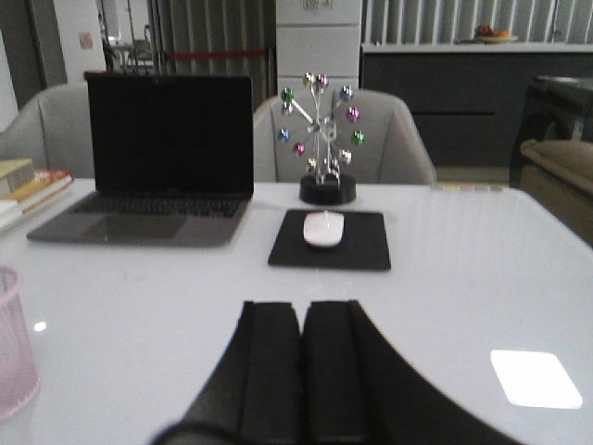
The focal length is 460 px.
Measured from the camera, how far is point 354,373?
0.292ft

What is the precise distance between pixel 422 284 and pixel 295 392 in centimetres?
50.8

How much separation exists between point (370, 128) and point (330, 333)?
38.45 inches

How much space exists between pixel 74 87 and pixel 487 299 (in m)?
1.152

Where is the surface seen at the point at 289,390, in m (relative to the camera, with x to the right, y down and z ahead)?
(-0.001, 0.032, 0.082)

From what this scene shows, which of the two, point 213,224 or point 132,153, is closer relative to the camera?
point 213,224

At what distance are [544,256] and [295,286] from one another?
0.352 meters

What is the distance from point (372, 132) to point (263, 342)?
0.983 meters

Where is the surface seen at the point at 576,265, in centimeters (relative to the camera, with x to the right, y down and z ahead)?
(37.2, 7.1, 60.5)

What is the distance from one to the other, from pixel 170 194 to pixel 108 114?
7.08 inches

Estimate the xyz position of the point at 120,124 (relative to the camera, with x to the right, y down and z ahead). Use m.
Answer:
(-0.314, -0.159, 0.836)

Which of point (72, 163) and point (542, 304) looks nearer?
point (542, 304)

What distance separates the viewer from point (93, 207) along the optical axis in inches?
30.77

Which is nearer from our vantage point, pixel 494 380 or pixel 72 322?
pixel 494 380

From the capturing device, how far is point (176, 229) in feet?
2.283

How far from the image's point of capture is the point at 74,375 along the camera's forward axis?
415 millimetres

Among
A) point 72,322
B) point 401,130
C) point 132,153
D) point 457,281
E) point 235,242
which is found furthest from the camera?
point 401,130

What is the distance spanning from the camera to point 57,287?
0.555 meters

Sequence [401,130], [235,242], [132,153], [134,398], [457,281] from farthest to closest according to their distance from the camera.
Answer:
[401,130], [132,153], [235,242], [457,281], [134,398]

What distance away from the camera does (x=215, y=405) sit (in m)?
0.078

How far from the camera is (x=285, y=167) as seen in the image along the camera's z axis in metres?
1.098

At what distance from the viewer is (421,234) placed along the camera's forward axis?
2.295 feet

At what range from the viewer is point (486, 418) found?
36.8 centimetres
